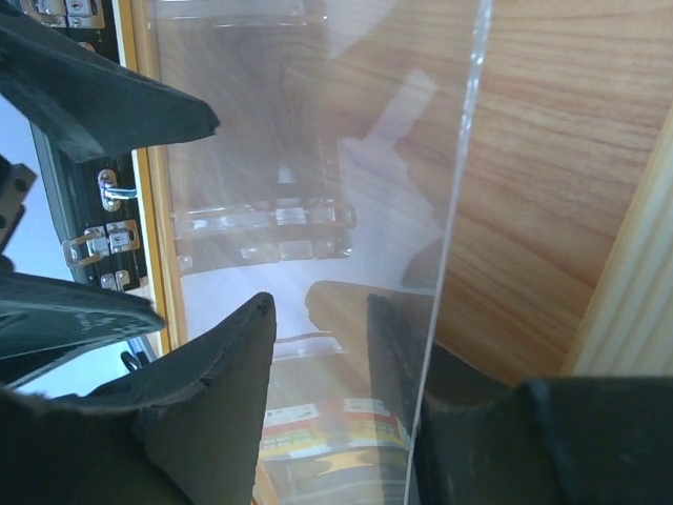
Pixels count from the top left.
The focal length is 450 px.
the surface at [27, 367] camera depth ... 13.9 centimeters.
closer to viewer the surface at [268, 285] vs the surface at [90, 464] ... The surface at [90, 464].
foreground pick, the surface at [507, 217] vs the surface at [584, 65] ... The surface at [584, 65].
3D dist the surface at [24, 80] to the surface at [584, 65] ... 18.9 centimeters.
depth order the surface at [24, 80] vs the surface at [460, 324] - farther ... The surface at [24, 80].
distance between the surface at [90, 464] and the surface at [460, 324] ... 9.9 centimeters.
